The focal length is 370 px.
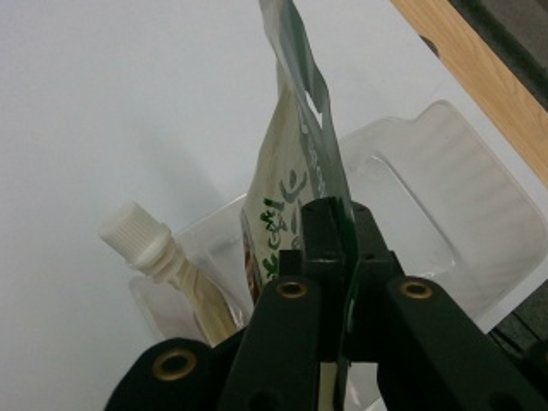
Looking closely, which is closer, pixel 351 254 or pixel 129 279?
pixel 351 254

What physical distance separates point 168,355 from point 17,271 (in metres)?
0.276

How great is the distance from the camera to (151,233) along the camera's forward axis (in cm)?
12.6

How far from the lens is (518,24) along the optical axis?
4.018 ft

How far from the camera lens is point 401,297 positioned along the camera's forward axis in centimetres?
7.0

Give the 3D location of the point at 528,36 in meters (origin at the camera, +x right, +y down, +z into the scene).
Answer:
(0.877, -0.582, 1.212)

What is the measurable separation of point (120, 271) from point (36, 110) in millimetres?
156

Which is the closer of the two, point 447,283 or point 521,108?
point 447,283

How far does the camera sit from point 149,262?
12.5 cm

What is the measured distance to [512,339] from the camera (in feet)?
3.015

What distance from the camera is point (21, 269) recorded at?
28.0cm

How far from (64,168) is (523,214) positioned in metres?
0.342

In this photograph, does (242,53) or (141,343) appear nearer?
(141,343)

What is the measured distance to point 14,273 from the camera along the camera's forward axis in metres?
0.280

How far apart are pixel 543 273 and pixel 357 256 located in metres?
0.320

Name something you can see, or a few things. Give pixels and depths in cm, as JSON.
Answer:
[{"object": "white screw cap", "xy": [137, 235], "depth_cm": 12.3}]

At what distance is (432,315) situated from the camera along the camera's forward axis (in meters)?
0.064

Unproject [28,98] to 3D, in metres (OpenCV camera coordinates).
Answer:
(-0.204, -0.089, 0.323)
